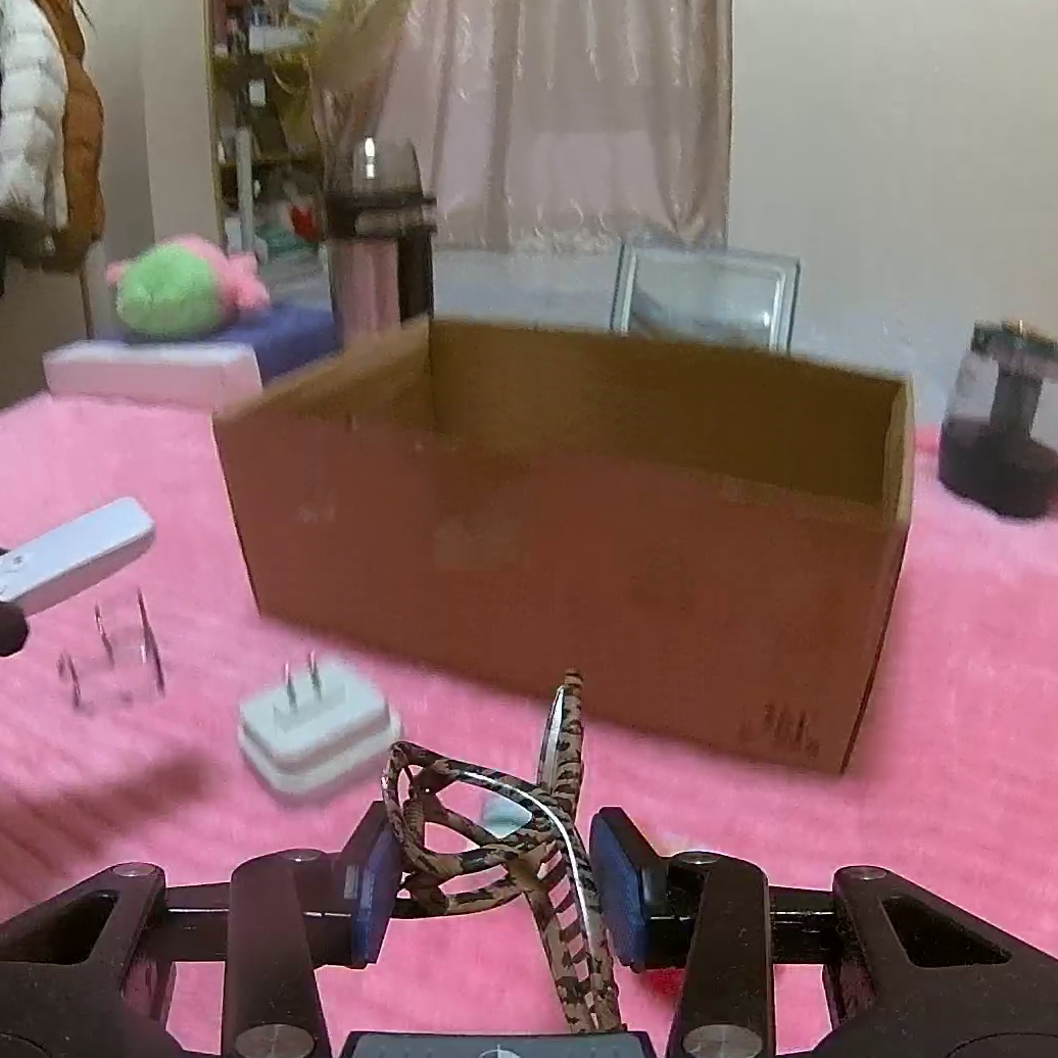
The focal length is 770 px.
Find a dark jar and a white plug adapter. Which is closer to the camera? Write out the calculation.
Dark jar: pixel (1006, 426), depth ≈ 50.9 cm
White plug adapter: pixel (317, 732), depth ≈ 30.8 cm
Depths: 30.8 < 50.9
Closer: white plug adapter
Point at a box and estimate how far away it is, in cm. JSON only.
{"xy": [582, 569], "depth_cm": 30.7}
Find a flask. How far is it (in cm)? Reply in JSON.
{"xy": [378, 252], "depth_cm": 73.1}
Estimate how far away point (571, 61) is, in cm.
168.7
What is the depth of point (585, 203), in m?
1.93
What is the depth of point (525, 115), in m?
1.83
